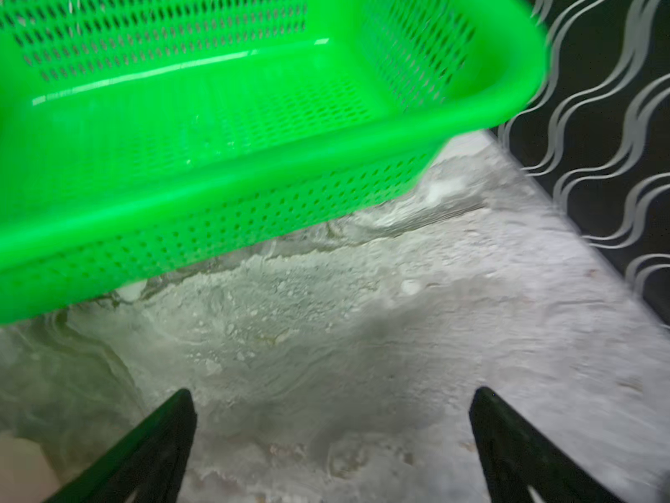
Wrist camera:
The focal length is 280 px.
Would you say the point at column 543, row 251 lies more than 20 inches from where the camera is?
No

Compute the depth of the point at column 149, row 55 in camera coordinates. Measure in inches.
10.3 inches

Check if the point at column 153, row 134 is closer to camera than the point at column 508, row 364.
No

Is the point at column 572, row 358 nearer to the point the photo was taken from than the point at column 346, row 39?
Yes

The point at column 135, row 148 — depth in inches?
9.1 inches

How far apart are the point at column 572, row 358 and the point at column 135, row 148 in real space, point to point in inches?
13.7 inches

